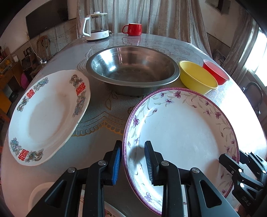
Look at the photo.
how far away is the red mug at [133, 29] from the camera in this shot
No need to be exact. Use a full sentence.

In camera coordinates, the red mug at [133, 29] has a depth of 17 in.

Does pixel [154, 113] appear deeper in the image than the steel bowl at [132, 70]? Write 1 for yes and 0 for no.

0

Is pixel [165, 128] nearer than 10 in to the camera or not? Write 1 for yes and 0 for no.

1

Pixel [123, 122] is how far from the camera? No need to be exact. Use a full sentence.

The camera is separated from pixel [123, 122] by 6 in.

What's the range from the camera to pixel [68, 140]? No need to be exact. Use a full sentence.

The distance between the lens and pixel [68, 140] is 5 in.

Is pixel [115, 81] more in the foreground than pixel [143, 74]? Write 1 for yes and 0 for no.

1

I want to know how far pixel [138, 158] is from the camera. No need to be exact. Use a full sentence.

The camera is separated from pixel [138, 158] by 5 in.

